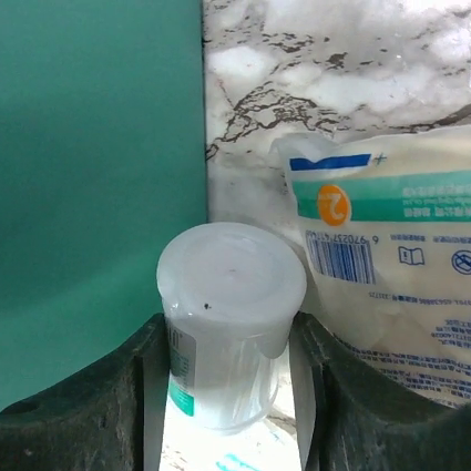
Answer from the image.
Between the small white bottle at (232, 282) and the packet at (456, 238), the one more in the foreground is the packet.
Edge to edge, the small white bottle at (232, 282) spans 3.9 centimeters.
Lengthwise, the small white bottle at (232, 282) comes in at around 6.7 centimeters.
